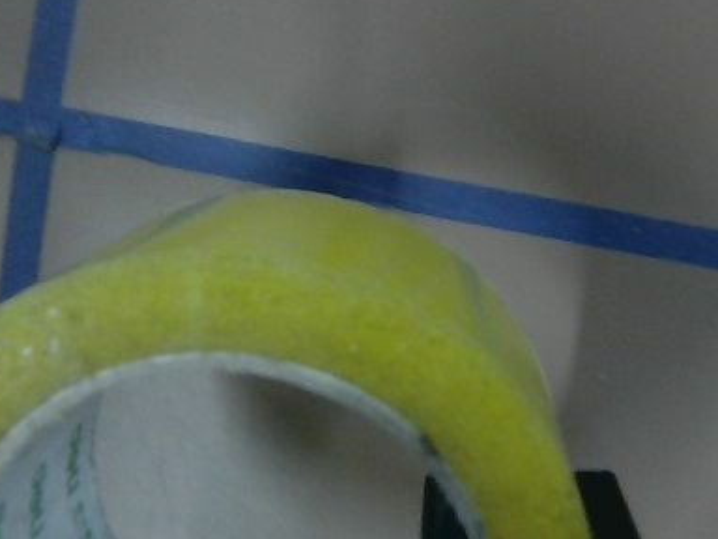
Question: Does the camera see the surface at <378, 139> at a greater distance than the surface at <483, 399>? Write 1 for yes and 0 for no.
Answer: 1

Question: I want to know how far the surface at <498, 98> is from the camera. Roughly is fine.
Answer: ~21 centimeters.

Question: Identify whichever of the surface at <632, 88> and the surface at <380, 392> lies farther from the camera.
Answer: The surface at <632, 88>.

